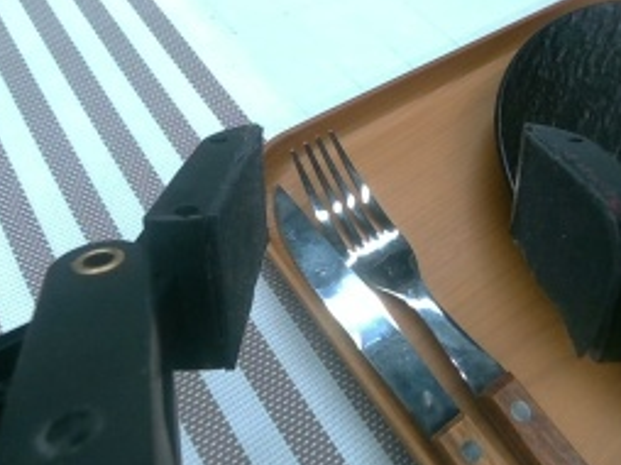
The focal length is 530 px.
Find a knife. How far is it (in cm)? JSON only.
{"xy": [448, 427], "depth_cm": 14.3}
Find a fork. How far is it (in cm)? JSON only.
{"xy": [365, 238], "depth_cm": 17.0}
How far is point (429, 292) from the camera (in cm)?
16.2
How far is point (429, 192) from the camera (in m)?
0.188
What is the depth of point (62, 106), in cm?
19.3
